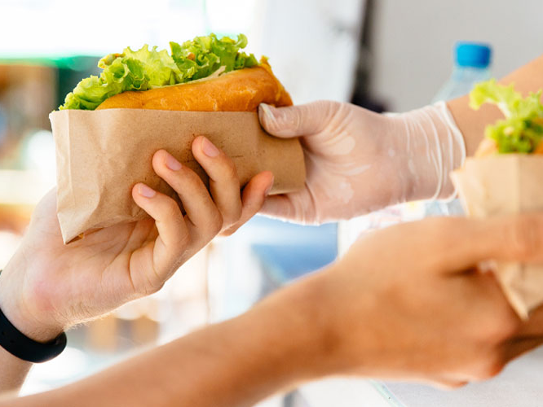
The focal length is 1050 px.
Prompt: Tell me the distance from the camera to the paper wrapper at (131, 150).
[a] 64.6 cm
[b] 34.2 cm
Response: a

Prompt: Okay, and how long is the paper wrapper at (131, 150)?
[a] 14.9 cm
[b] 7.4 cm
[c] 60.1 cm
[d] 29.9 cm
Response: a

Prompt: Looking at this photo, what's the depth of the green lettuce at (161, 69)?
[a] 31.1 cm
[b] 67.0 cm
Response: b

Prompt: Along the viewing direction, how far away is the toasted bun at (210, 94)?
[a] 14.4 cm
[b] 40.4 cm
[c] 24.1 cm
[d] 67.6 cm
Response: d

